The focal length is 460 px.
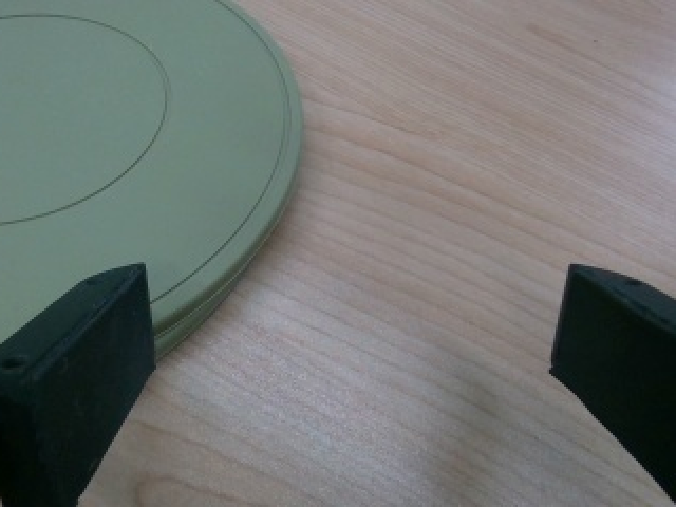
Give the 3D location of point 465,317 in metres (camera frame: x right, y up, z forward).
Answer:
(0.035, -0.018, 0.129)

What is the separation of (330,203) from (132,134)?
5.9cm

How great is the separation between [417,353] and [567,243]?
0.210 feet

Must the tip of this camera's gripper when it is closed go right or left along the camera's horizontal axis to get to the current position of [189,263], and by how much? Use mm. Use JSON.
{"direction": "left", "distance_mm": 39}

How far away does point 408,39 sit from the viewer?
18.8 cm

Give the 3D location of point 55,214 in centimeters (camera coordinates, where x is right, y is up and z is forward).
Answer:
(-6.0, 0.8, 9.4)

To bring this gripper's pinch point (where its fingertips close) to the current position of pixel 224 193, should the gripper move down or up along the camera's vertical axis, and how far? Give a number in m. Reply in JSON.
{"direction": "up", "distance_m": 0.022}

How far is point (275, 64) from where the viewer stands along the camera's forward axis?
0.454ft

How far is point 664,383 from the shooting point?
2.72 inches

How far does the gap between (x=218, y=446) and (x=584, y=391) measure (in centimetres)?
7.6

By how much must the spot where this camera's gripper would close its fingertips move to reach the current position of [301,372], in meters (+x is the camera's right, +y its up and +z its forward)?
(-0.012, -0.023, 0.002)

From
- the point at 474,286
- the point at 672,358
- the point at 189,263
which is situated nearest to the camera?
the point at 672,358

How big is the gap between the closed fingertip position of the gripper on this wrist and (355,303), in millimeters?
15

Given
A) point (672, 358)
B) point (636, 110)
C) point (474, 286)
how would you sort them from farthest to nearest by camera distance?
1. point (636, 110)
2. point (474, 286)
3. point (672, 358)

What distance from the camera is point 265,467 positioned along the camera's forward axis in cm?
10.3

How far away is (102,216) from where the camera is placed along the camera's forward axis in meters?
0.095

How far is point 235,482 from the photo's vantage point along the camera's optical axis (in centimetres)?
10.0

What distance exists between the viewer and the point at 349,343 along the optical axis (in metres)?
0.120

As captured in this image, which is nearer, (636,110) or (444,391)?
(444,391)

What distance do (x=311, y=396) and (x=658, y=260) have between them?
0.118 meters

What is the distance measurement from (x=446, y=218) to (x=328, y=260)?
0.134ft

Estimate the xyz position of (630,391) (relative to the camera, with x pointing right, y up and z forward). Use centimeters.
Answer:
(4.6, -2.2, 7.5)

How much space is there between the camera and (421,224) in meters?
0.142

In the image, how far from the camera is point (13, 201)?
0.094 m

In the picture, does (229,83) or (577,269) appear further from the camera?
(229,83)

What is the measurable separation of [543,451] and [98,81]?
0.488ft

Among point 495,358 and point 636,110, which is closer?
point 495,358
